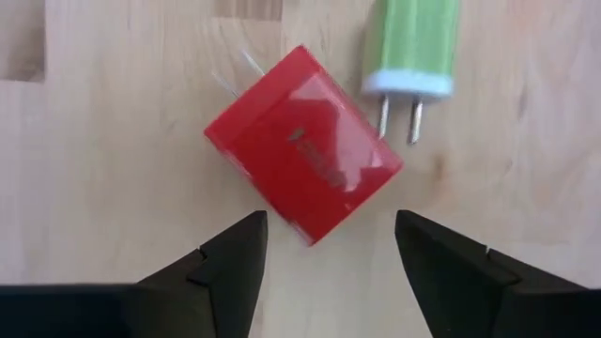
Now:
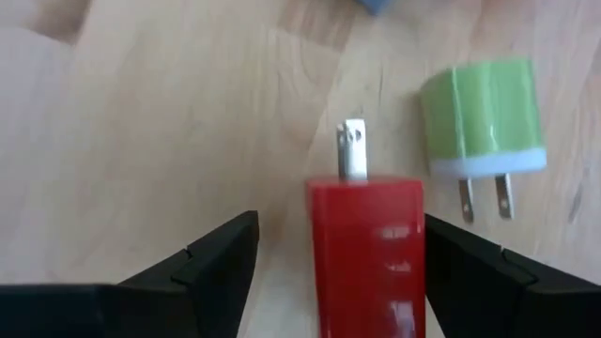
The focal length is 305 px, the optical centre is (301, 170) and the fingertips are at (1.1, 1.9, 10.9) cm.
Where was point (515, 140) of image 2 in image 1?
[429, 60]
